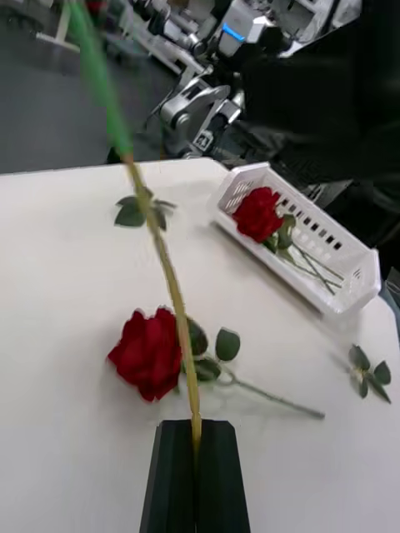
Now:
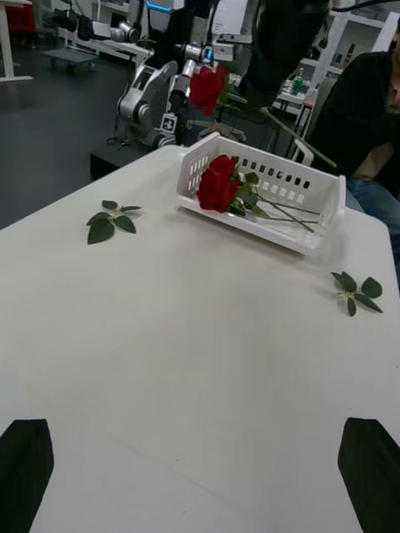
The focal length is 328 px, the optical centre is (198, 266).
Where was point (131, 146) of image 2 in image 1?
[156, 149]
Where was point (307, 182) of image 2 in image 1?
[339, 244]
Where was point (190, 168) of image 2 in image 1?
[236, 188]
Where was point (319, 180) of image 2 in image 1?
[351, 246]
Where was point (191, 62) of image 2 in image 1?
[243, 93]
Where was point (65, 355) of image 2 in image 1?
[62, 343]
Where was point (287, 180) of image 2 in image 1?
[320, 234]
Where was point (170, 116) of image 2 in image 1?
[207, 134]
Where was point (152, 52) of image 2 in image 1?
[209, 71]
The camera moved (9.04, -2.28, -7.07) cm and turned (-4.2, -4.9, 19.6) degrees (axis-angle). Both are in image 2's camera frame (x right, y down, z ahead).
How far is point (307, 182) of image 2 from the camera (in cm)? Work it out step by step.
Same point in image 1: (339, 244)
Lens distortion: small
Without the rotation = (339, 244) rotated by (4.2, 4.9, -19.6) degrees = (354, 165)
Shift in x = 354 - 307 = 47 px
Pixels from centre = 354 - 198 = 156 px
Depth = (focal length × move right - pixels from centre × move ahead) / shift = (328 × 9.04 - 156 × (-7.07)) / 47 = (2965.12 - (-1102.92)) / 47 = 4068.04 / 47 = 86.6 cm
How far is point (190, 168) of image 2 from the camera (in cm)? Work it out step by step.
Same point in image 1: (236, 188)
Lens distortion: small
Without the rotation = (236, 188) rotated by (4.2, 4.9, -19.6) degrees = (232, 148)
Shift in x = 232 - 190 = 42 px
Pixels from centre = 232 - 198 = 34 px
Depth = (focal length × move right - pixels from centre × move ahead) / shift = (328 × 9.04 - 34 × (-7.07)) / 42 = (2965.12 - (-240.38)) / 42 = 3205.5 / 42 = 76.3 cm
